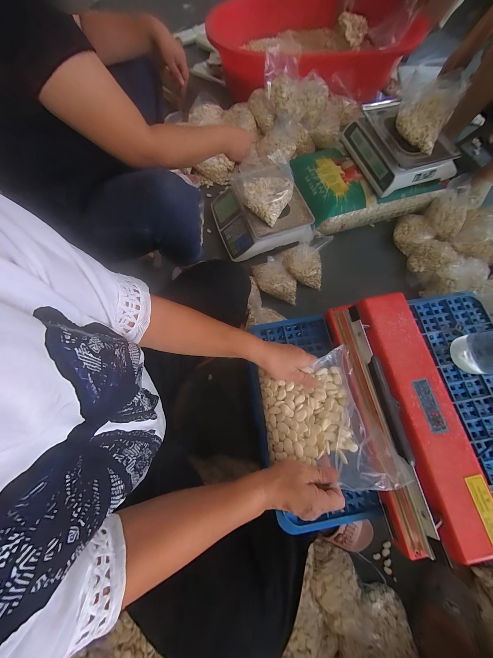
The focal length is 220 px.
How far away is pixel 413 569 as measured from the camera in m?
0.592

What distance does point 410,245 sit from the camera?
87.7 cm

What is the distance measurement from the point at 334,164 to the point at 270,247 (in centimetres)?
41.1

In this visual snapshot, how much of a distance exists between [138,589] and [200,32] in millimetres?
1958

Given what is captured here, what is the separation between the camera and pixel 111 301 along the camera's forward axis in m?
0.273

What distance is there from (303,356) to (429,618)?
81.6 cm

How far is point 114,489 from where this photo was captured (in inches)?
8.87

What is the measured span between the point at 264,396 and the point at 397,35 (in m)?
1.817

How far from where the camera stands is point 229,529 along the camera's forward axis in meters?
0.284

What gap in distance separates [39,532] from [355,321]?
1.551ft

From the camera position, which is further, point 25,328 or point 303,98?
point 303,98

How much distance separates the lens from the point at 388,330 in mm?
411

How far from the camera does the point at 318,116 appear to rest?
2.958ft

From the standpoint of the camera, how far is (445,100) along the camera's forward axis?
2.387ft

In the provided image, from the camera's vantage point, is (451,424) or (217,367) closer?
(451,424)

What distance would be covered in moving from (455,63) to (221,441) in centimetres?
162.4

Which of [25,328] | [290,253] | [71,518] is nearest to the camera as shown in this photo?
[25,328]

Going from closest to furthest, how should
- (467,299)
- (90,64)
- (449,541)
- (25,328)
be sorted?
(25,328) < (449,541) < (90,64) < (467,299)

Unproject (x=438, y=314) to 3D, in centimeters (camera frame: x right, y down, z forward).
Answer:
(45.9, -3.5, 51.6)

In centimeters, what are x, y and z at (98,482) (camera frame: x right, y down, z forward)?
(-14.9, 15.4, 21.6)

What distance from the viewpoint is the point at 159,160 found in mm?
492

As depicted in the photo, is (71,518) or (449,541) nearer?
(71,518)

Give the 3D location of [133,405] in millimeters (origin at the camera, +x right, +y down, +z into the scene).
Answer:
(-138, 93, 262)
